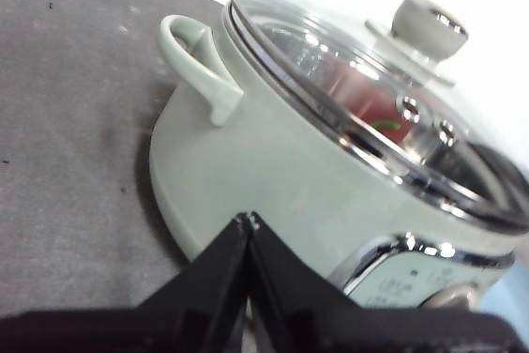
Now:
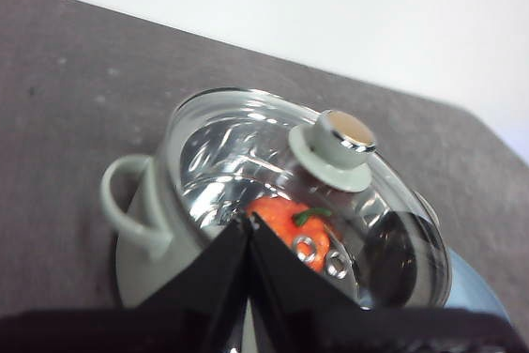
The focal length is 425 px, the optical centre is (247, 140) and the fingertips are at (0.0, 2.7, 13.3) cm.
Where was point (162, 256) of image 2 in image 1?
[229, 117]
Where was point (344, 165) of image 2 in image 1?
[435, 51]
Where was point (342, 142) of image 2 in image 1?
[439, 17]
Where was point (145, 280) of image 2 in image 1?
[201, 155]
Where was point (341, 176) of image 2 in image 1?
[428, 66]
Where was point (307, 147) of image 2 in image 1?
[389, 33]
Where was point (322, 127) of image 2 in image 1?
[413, 4]
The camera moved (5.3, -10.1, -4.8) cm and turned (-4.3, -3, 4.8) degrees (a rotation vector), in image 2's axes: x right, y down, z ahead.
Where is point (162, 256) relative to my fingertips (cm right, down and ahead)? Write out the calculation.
Same point in image 1: (229, 117)
Lens distortion: small
With the camera's turn undone = (229, 117) rotated by (4.3, 3, -4.8) degrees = (248, 86)
Disparity in y = 86 - 256 = -170 px
Pixels from centre = 86 - 140 = -54 px
Depth = (focal length * move down - pixels from centre * move ahead) / disparity = (425 * (-10.1) - (-54) * (-4.8)) / (-170) = (-4292.5 - 259.2) / (-170) = -4551.7 / (-170) = 26.8 cm
Right of the camera = (x - centre x) * depth / focal length = (162 - 247) * 26.8 / 425 = -5.4 cm
Down from the camera = (y - centre y) * depth / focal length = (256 - 140) * 26.8 / 425 = 7.3 cm
Offset = (right, down, depth) - fingertips = (-5.4, 7.3, 26.8) - (0.0, 2.7, 13.3) = (-5.4, 4.6, 13.5) cm
Between the fingers? no
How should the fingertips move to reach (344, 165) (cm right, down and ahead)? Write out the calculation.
Same point in image 1: (435, 51)
Lens distortion: small
With the camera's turn undone = (435, 51) rotated by (4.3, 3, -4.8) degrees = (457, -3)
Disparity in y = -3 - 165 = -168 px
Pixels from centre = -3 - 140 = -143 px
Depth = (focal length * move down - pixels from centre * move ahead) / disparity = (425 * (-10.1) - (-143) * (-4.8)) / (-168) = (-4292.5 - 686.4) / (-168) = -4978.9 / (-168) = 29.6 cm
Right of the camera = (x - centre x) * depth / focal length = (344 - 247) * 29.6 / 425 = 6.8 cm
Down from the camera = (y - centre y) * depth / focal length = (165 - 140) * 29.6 / 425 = 1.7 cm
Offset = (right, down, depth) - fingertips = (6.8, 1.7, 29.6) - (0.0, 2.7, 13.3) = (6.8, -1.0, 16.3) cm
Between the fingers? no
